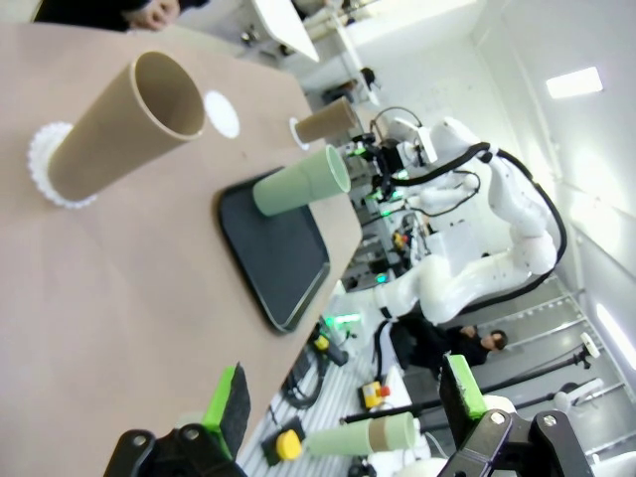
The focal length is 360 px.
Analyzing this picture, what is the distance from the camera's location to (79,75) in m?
0.337

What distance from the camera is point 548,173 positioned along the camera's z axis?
12.538 feet

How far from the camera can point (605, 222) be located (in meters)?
2.918

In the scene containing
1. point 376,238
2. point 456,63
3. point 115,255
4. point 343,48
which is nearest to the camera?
point 115,255

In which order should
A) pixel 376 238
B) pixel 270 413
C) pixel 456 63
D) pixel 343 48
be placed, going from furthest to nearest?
1. pixel 456 63
2. pixel 343 48
3. pixel 376 238
4. pixel 270 413

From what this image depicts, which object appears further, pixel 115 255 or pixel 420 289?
pixel 420 289

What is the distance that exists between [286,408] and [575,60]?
3520mm

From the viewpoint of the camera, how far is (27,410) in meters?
0.198

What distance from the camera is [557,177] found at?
3619 millimetres

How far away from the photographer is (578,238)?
12.072ft

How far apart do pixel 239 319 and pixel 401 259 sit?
8.092ft

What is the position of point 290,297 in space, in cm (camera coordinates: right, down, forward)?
(-5.0, 9.7, 65.0)

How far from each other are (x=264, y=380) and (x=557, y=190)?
4535 mm

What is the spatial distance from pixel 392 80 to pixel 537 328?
3.709 meters

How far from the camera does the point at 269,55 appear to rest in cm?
348.1

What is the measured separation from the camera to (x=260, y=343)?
20.77 inches

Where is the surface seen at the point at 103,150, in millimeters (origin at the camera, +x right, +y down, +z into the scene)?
(-173, -76, 250)

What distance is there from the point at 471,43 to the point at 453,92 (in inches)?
30.81

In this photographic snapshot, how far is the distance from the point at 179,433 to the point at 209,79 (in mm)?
664

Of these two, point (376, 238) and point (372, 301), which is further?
point (376, 238)

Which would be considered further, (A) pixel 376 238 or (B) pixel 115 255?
(A) pixel 376 238

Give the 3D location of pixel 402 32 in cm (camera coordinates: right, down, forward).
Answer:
(89.8, -224.2, 330.6)

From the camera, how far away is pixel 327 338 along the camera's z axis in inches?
38.46
